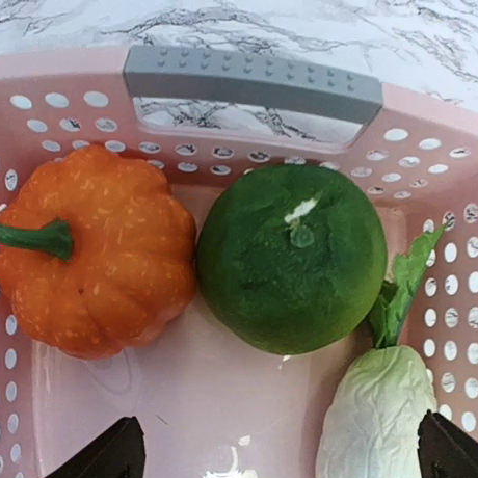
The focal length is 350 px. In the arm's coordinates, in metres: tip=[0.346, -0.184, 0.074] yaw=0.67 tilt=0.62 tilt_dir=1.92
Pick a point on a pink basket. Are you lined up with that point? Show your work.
Pink basket: at (221, 405)
Going straight down, the gripper lands at: (251, 393)
Offset right in the image ≈ -0.015 m
Offset up in the image ≈ -0.006 m
Image right, in the arm's axes = (cos(yaw), sin(yaw)) = (cos(0.67), sin(0.67)) = (0.784, 0.621)
Image up, in the arm's axes = (-sin(yaw), cos(yaw)) = (-0.621, 0.784)
Move = offset right × image right + offset up × image up = -0.015 × (0.784, 0.621) + (-0.006) × (-0.621, 0.784) = (-0.008, -0.014) m
Target = tip + move = (0.346, -0.184) + (-0.008, -0.014) = (0.338, -0.198) m
Length of the move = √((-0.008)² + (-0.014)²) = 0.016 m
Lined up (within 0.02 m)? 0.016 < 0.02, so yes
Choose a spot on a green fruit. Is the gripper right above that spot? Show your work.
Green fruit: at (293, 246)
Going straight down, the gripper lands at: (251, 393)
Offset right in the image ≈ 0.007 m
Offset up in the image ≈ 0.059 m
Image right, in the arm's axes = (cos(yaw), sin(yaw)) = (cos(0.67), sin(0.67)) = (0.784, 0.621)
Image up, in the arm's axes = (-sin(yaw), cos(yaw)) = (-0.621, 0.784)
Move = offset right × image right + offset up × image up = 0.007 × (0.784, 0.621) + 0.059 × (-0.621, 0.784) = (-0.031, 0.051) m
Target = tip + move = (0.346, -0.184) + (-0.031, 0.051) = (0.315, -0.133) m
Length of the move = √((-0.031)² + 0.051²) = 0.060 m
Lined up (within 0.02 m)? 0.060 ≥ 0.02, so no
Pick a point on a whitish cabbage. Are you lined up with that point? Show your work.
Whitish cabbage: at (386, 395)
Going straight down, the gripper lands at: (251, 393)
Offset right in the image ≈ 0.048 m
Offset up in the image ≈ 0.003 m
Image right, in the arm's axes = (cos(yaw), sin(yaw)) = (cos(0.67), sin(0.67)) = (0.784, 0.621)
Image up, in the arm's axes = (-sin(yaw), cos(yaw)) = (-0.621, 0.784)
Move = offset right × image right + offset up × image up = 0.048 × (0.784, 0.621) + 0.003 × (-0.621, 0.784) = (0.036, 0.032) m
Target = tip + move = (0.346, -0.184) + (0.036, 0.032) = (0.382, -0.152) m
Length of the move = √(0.036² + 0.032²) = 0.048 m
Lined up (within 0.02 m)? 0.048 ≥ 0.02, so no
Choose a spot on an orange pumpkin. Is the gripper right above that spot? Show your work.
Orange pumpkin: at (95, 272)
Going straight down, the gripper lands at: (251, 393)
Offset right in the image ≈ -0.056 m
Offset up in the image ≈ 0.050 m
Image right, in the arm's axes = (cos(yaw), sin(yaw)) = (cos(0.67), sin(0.67)) = (0.784, 0.621)
Image up, in the arm's axes = (-sin(yaw), cos(yaw)) = (-0.621, 0.784)
Move = offset right × image right + offset up × image up = -0.056 × (0.784, 0.621) + 0.050 × (-0.621, 0.784) = (-0.075, 0.004) m
Target = tip + move = (0.346, -0.184) + (-0.075, 0.004) = (0.271, -0.180) m
Length of the move = √((-0.075)² + 0.004²) = 0.075 m
Lined up (within 0.02 m)? 0.075 ≥ 0.02, so no
